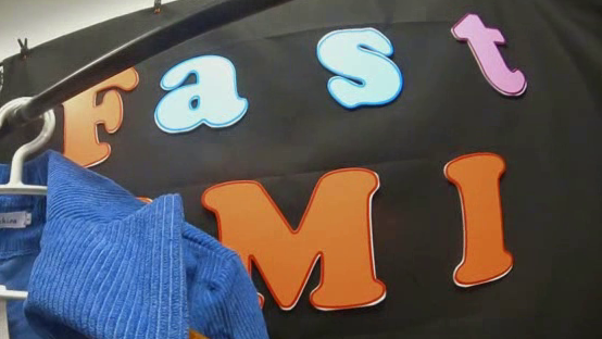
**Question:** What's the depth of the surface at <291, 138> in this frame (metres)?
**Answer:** 0.751m

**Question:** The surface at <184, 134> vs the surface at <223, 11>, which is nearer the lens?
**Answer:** The surface at <223, 11>

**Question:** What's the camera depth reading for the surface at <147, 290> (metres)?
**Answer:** 0.117m

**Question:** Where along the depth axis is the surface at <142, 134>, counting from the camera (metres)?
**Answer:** 0.783m

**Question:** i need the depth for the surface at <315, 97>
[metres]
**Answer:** 0.787m

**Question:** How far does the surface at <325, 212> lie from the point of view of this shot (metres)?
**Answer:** 0.687m

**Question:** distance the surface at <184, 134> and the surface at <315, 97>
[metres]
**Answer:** 0.324m

